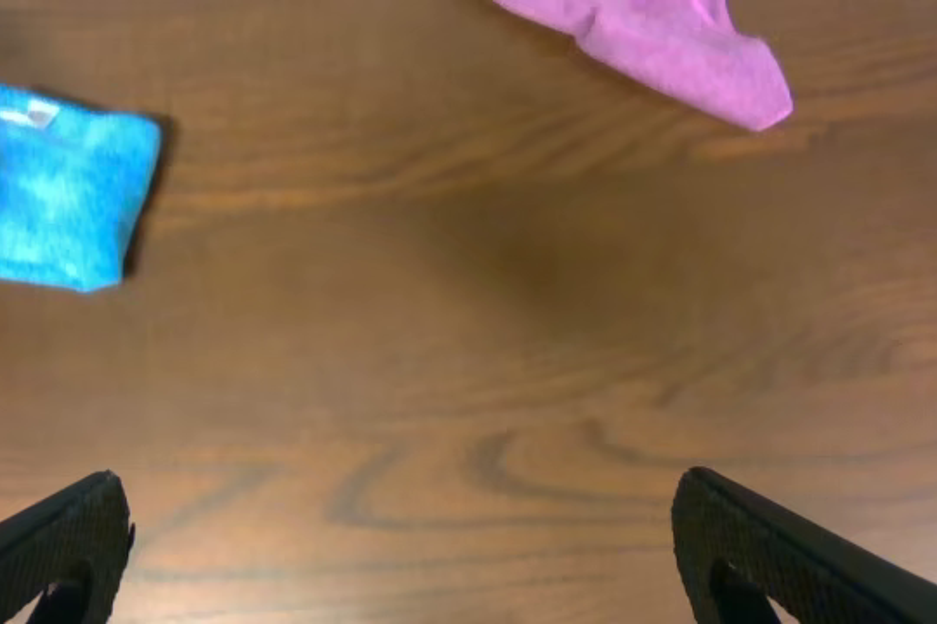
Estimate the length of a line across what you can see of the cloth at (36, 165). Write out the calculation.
Real size ≈ 12.9 cm
Edges: (13, 279), (50, 99)
Size in pixels = √((50 - 13)² + (279 - 99)²) = 184 px
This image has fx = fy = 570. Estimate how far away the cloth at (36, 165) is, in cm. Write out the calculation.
Distance from the camera = focal length × real size / size in pixels = 570 × 12.9 / 184 = 40.0 cm
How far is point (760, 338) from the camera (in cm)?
38.9
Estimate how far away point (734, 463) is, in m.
0.365
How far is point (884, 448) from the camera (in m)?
0.369
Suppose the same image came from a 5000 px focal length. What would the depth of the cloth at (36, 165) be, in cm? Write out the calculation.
Distance from the camera = focal length × real size / size in pixels = 5000 × 12.9 / 184 = 350.5 cm
